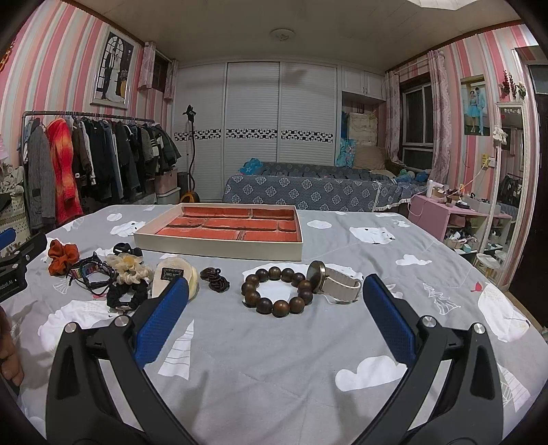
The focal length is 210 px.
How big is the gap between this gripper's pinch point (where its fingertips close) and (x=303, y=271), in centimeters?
20.0

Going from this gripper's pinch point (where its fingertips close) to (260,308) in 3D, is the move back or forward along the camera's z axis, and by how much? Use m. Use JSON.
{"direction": "forward", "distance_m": 0.099}

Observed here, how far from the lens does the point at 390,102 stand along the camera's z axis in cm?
278.0

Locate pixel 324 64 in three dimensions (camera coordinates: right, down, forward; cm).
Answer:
(90.0, -270.6, 294.6)

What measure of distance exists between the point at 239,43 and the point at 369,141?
2840 mm

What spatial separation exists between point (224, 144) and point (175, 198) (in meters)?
1.24

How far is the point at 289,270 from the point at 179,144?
3.80m

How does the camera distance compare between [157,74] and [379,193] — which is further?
[157,74]

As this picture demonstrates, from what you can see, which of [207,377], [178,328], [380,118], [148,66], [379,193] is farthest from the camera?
[380,118]

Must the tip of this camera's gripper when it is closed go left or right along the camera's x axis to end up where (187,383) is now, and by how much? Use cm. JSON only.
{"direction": "left", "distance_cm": 7.4}

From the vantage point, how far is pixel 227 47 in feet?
8.35

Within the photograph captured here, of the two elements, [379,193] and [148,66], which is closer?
[379,193]

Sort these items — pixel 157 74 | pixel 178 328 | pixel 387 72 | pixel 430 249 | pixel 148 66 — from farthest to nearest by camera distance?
pixel 387 72, pixel 157 74, pixel 148 66, pixel 430 249, pixel 178 328

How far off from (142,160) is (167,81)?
6.688 feet

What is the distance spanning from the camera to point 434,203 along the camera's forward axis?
53.12 inches

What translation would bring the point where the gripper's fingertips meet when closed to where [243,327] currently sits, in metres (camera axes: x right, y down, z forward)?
(-0.034, 0.082, 0.077)

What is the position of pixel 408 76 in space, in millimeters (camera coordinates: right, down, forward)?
(2117, -2220, 2247)

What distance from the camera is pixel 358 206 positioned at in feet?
5.50

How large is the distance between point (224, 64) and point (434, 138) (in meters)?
3.46

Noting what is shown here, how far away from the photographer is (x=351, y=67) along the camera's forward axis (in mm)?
2902

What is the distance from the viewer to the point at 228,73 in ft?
9.88

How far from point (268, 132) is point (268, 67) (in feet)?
4.03

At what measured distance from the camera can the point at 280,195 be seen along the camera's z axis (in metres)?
1.65

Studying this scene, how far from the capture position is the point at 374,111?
11.076 ft

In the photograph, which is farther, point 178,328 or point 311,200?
point 311,200

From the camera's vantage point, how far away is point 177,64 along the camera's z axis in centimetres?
280.4

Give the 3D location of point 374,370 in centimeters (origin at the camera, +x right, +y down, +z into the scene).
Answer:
(9.2, 13.9, 13.9)
